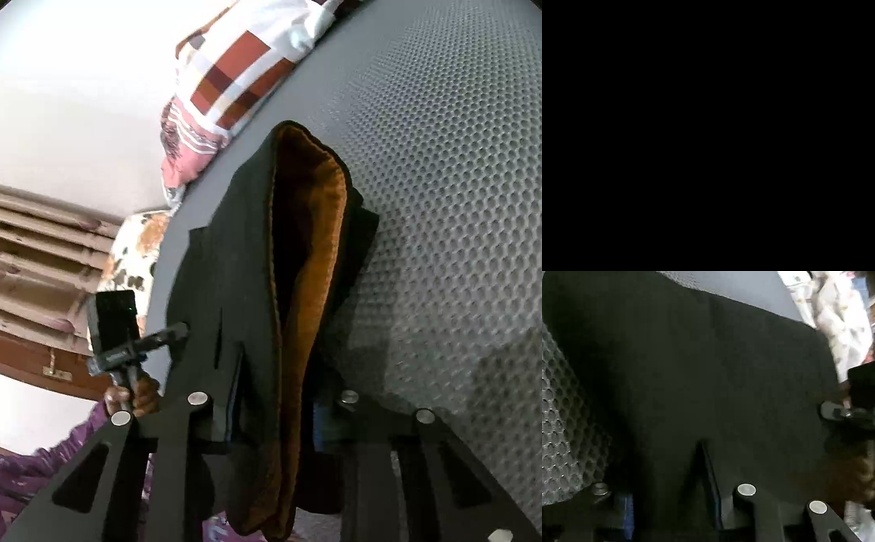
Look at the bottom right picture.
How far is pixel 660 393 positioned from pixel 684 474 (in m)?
0.038

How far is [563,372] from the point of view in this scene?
108 mm

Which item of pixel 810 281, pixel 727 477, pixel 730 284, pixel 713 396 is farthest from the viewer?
pixel 810 281

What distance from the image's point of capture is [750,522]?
6.8 cm

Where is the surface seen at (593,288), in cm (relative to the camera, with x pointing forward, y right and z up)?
(9.8, -5.6, 5.8)

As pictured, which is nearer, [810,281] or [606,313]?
[606,313]

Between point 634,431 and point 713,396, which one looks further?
point 713,396

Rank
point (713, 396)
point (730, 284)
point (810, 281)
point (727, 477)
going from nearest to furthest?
1. point (727, 477)
2. point (713, 396)
3. point (730, 284)
4. point (810, 281)

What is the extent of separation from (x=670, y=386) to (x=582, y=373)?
0.044 meters

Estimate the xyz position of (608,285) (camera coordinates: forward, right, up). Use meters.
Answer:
(0.104, -0.050, 0.062)

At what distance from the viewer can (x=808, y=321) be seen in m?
0.840

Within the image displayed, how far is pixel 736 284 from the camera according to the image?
12.99 inches

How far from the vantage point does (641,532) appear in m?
0.089

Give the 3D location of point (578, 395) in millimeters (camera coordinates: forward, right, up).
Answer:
(112, -67, 5)

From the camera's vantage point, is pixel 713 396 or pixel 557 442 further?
pixel 713 396

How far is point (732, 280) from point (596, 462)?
321 mm

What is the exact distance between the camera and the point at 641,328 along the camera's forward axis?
0.360 ft

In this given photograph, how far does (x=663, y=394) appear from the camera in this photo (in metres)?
0.108

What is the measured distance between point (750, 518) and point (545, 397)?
10.4cm

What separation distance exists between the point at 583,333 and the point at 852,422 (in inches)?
10.70

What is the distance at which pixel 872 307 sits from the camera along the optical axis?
202.1cm

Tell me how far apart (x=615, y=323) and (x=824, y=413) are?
0.758ft

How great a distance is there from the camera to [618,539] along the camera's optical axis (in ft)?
0.203
